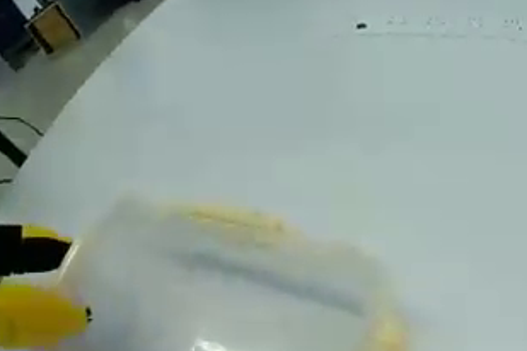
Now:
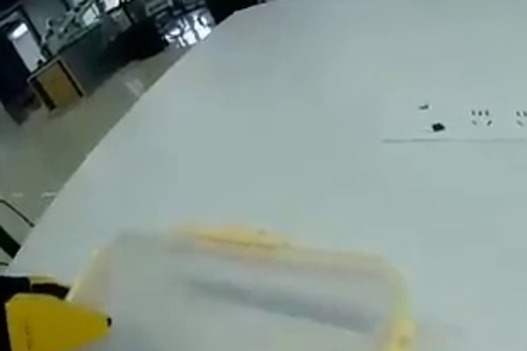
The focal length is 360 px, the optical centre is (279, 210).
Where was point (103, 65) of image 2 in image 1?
[100, 7]
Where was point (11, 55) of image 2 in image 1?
[6, 4]
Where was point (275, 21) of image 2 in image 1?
out of view
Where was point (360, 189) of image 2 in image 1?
[302, 66]
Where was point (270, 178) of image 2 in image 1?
[240, 65]
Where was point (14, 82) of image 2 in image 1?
[11, 30]
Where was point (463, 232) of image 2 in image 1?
[369, 87]
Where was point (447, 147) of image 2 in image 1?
[372, 39]
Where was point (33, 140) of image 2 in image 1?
[30, 86]
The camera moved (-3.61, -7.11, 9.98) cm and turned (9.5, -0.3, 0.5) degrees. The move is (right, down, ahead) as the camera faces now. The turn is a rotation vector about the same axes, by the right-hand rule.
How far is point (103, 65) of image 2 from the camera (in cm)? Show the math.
Same point in image 1: (100, 7)
Lens distortion: too large to triangulate
Estimated depth ≈ 386.2 cm
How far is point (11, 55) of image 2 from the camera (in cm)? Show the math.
Same point in image 1: (6, 4)
Lens distortion: too large to triangulate
Estimated depth ≈ 375.4 cm
